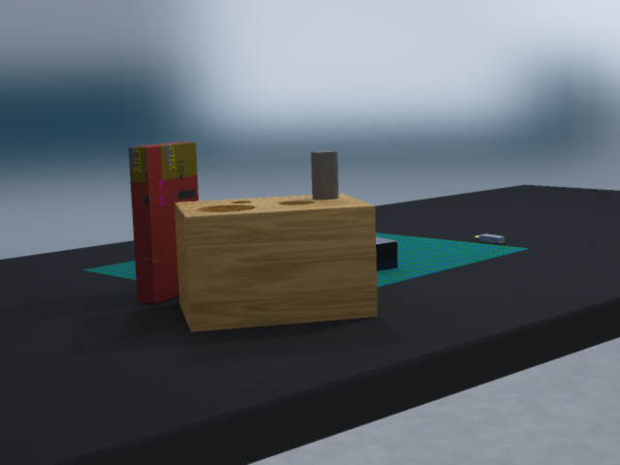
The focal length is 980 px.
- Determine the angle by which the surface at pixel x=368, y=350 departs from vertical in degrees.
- 90°
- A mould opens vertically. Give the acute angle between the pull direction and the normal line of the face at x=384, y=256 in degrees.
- 90°
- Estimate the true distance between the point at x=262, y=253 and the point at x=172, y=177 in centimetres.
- 13.3 cm
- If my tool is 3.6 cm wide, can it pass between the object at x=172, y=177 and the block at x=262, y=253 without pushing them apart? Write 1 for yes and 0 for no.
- 0
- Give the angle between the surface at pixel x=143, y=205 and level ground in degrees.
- 90°
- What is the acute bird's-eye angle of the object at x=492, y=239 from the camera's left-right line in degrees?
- 53°
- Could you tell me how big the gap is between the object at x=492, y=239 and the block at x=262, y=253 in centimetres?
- 25.6 cm
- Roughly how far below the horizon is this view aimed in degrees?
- 8°
